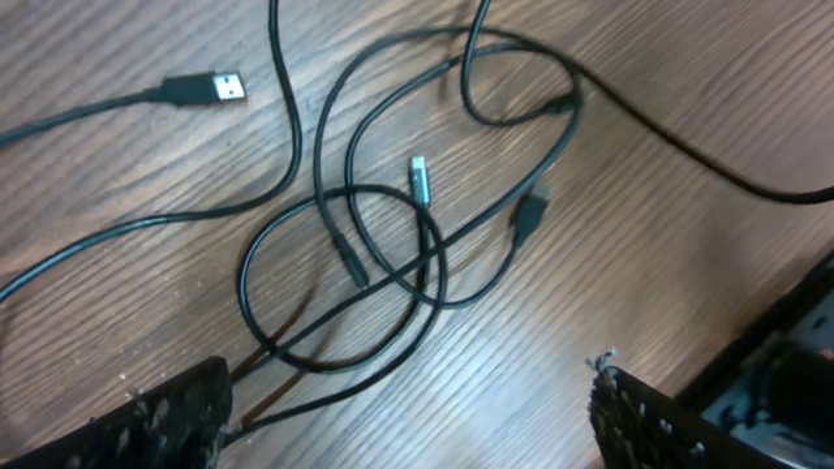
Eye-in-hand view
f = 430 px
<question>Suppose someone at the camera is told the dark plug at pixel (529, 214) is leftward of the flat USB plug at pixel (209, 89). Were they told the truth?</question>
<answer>no</answer>
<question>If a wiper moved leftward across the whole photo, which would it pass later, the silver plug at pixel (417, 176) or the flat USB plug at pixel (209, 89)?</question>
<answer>the flat USB plug</answer>
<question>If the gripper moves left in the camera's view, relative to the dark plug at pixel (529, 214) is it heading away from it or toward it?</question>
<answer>away from it</answer>
